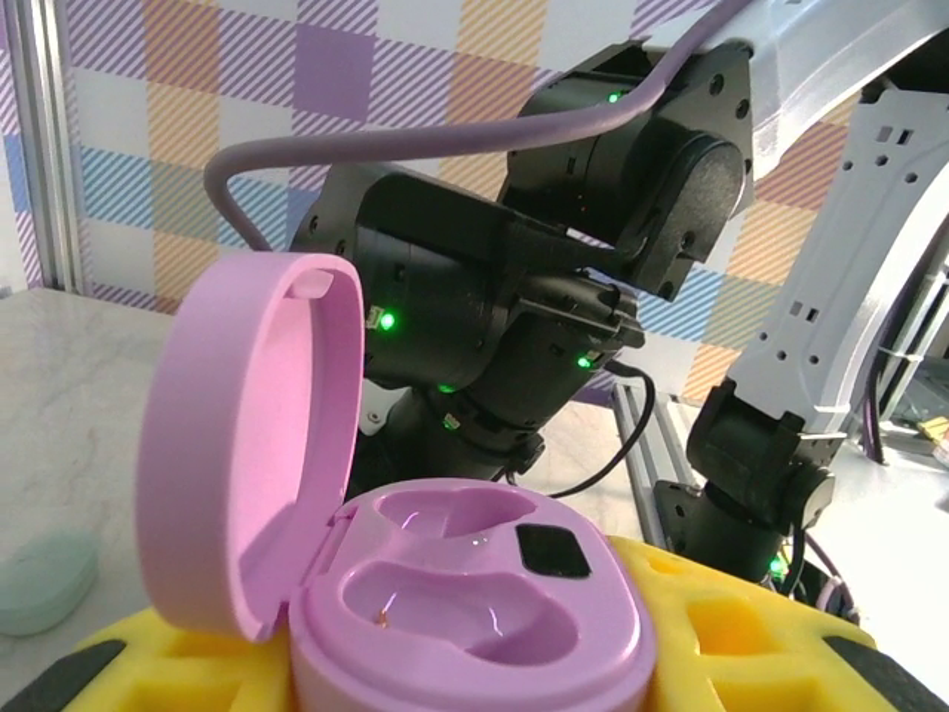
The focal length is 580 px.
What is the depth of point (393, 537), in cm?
7.6
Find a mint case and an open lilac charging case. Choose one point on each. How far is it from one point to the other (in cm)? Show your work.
Mint case: at (45, 579), depth: about 31.2 cm
Open lilac charging case: at (475, 602), depth: about 6.7 cm
Offset in the image plane: about 24.6 cm
Depth offset = 31.2 - 6.7 = 24.5 cm
Total distance = sqrt(offset in the image plane^2 + depth offset^2) = sqrt(24.6^2 + 24.5^2) = 34.7 cm
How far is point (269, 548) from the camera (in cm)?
7.6
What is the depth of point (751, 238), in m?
0.658
